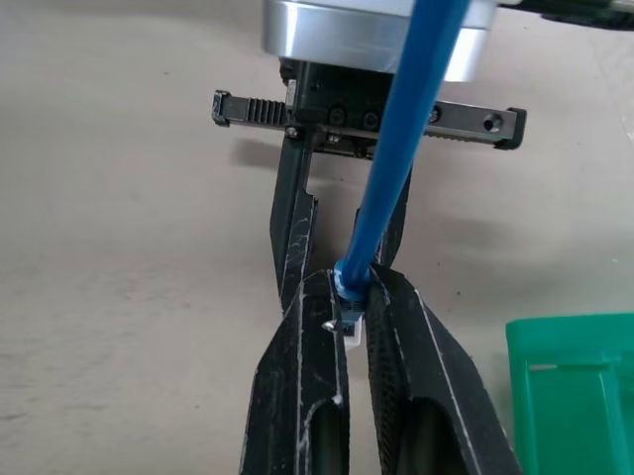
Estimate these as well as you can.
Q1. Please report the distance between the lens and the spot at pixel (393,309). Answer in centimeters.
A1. 7.3

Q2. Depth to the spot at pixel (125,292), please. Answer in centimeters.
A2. 14.4

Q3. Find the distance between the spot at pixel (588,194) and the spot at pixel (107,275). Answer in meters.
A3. 0.218

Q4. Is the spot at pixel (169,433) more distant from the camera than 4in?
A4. Yes.

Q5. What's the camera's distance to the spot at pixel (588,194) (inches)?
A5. 7.4

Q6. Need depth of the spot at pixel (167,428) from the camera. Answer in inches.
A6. 5.1

